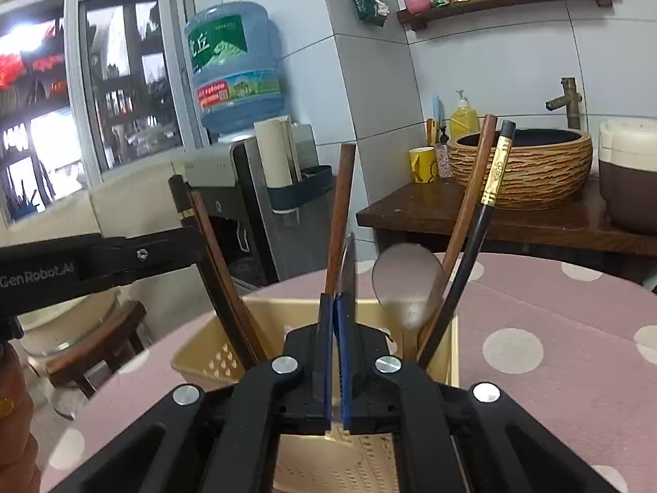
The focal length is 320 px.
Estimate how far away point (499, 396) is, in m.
0.06
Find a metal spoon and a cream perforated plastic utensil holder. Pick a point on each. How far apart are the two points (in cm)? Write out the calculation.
Metal spoon: at (406, 275), depth: about 14.0 cm
Cream perforated plastic utensil holder: at (340, 468), depth: about 13.9 cm
Difference in the image plane: about 11.8 cm
Depth difference = 14.0 - 13.9 = 0.1 cm
Distance = sqrt(difference in the image plane^2 + depth difference^2) = sqrt(11.8^2 + 0.1^2) = 11.8 cm
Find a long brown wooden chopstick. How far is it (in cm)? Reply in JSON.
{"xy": [490, 124], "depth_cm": 14.6}
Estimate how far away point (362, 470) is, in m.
0.14
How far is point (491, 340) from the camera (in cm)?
30.1
